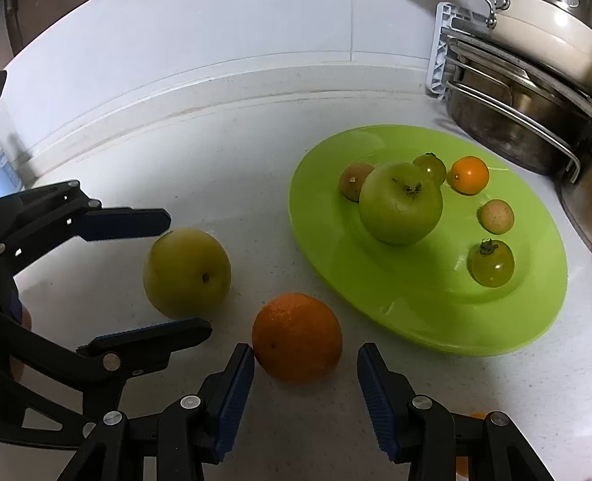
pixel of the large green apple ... (401, 202)
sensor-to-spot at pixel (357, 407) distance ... 0.111 m
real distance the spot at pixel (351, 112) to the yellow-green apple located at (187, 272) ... 0.283 m
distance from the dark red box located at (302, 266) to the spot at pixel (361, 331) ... no dark red box in view
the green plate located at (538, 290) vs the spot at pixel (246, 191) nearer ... the green plate located at (538, 290)
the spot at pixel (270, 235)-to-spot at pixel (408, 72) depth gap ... 0.155 m
